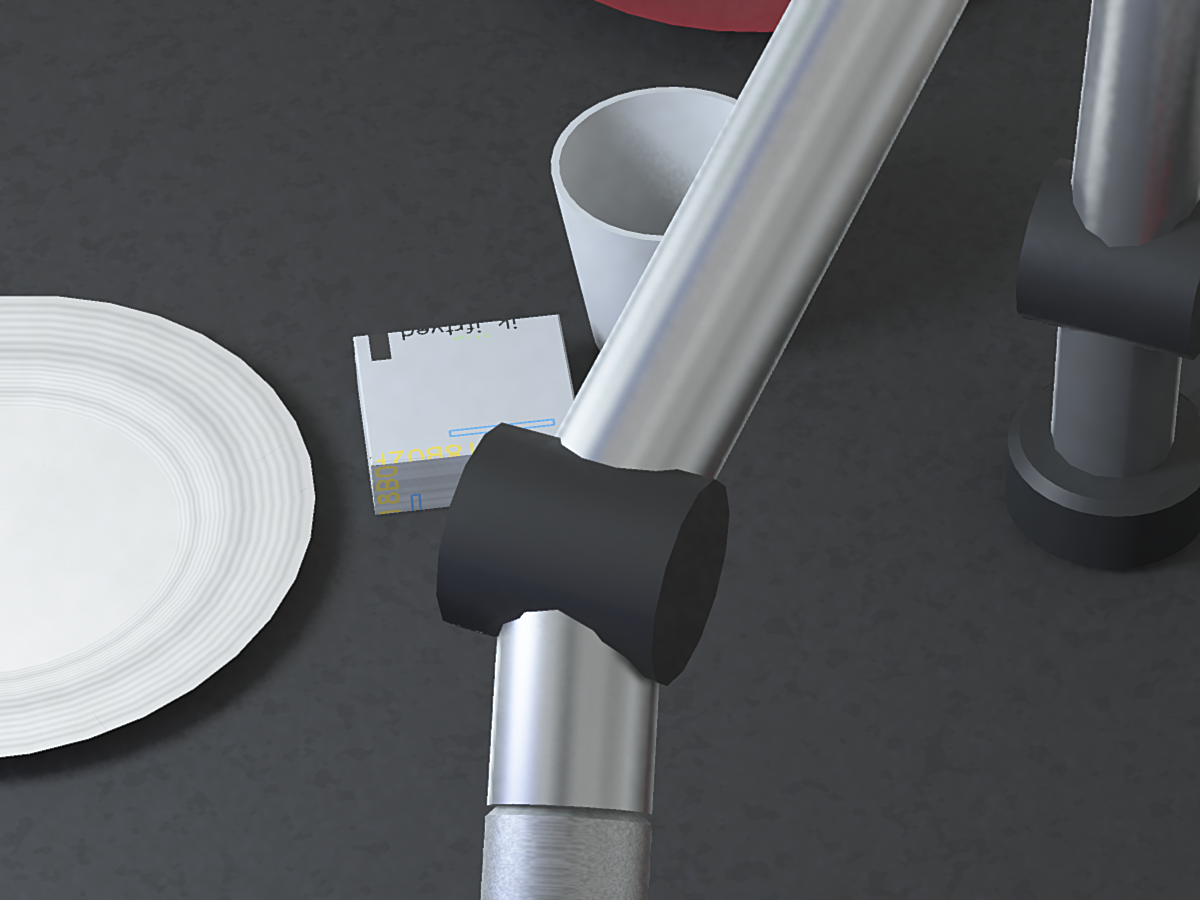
What's the length of the vector from the box near column 453, row 400 to point column 86, row 422? I need it in metres. -> about 0.14 m
How much distance separates the camera from the box near column 453, row 400? I need it in metres. -> about 1.58 m
Distance of point column 1147, row 257 from the lens? I need it in metres. -> about 1.46 m
Give me the range from the camera to point column 86, row 422. I need it in metres. -> about 1.61 m
Give the depth of point column 526, row 445 relative to the camera. I need it in metres. -> about 1.14 m
